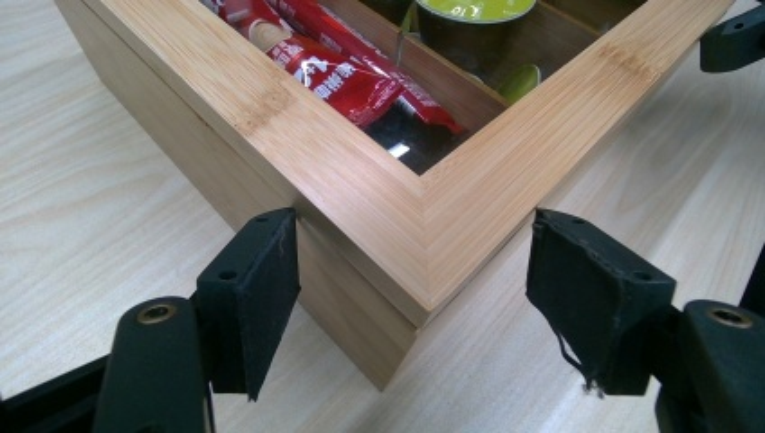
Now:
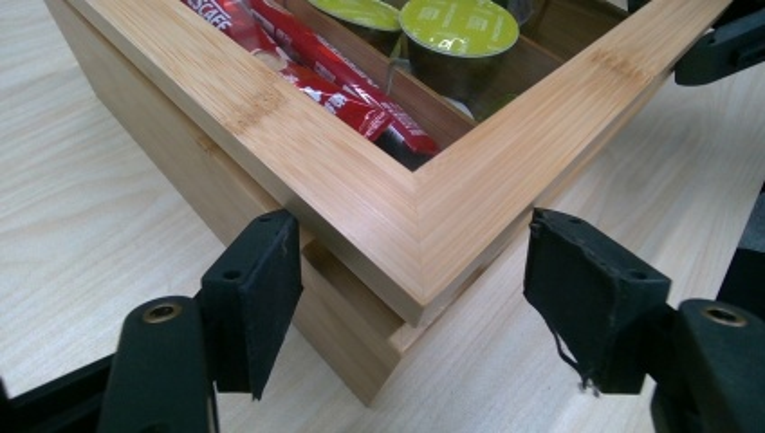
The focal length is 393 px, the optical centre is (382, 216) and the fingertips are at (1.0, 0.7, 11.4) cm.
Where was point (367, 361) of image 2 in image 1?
[382, 345]
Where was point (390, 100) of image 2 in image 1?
[400, 70]
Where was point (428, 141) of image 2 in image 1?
[441, 113]
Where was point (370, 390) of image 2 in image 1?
[385, 374]
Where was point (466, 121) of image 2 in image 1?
[483, 91]
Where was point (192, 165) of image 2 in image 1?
[198, 147]
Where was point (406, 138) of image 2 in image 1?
[418, 109]
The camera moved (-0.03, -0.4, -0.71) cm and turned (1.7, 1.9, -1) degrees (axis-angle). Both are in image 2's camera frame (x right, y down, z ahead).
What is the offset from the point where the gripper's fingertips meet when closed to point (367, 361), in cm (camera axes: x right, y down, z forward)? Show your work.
Same point in image 1: (382, 345)
Lens distortion: small
Without the rotation = (382, 345) rotated by (-1.7, -1.9, 1) degrees = (367, 358)
Parallax in y = 358 - 361 = -3 px, too small to triangulate
Estimated depth ≈ 10.4 cm
Right of the camera = (x - centre x) · depth / focal length = (367 - 382) · 10.4 / 393 = -0.4 cm
Down from the camera = (y - centre y) · depth / focal length = (361 - 216) · 10.4 / 393 = 3.8 cm
From the fingertips = (right, down, depth) - fingertips = (-0.4, 3.8, 10.4) - (1.0, 0.7, 11.4) = (-1.4, 3.1, -1.0) cm
Between the fingers? no
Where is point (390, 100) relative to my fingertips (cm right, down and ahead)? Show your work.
Same point in image 1: (400, 70)
Lens distortion: small
Without the rotation = (400, 70) rotated by (-1.7, -1.9, 1) degrees = (389, 83)
Parallax in y = 83 - 100 = -17 px
Pixels from centre = 83 - 216 = -133 px
Depth = (focal length · move down - pixels from centre · move ahead) / parallax = (393 · (-0.4) - (-133) · (-0.71)) / (-17) = (-157.2 - 94.43) / (-17) = -251.63 / (-17) = 14.8 cm
Right of the camera = (x - centre x) · depth / focal length = (390 - 382) · 14.8 / 393 = 0.3 cm
Down from the camera = (y - centre y) · depth / focal length = (100 - 216) · 14.8 / 393 = -4.4 cm
From the fingertips = (right, down, depth) - fingertips = (0.3, -4.4, 14.8) - (1.0, 0.7, 11.4) = (-0.7, -5.1, 3.4) cm
Between the fingers? no
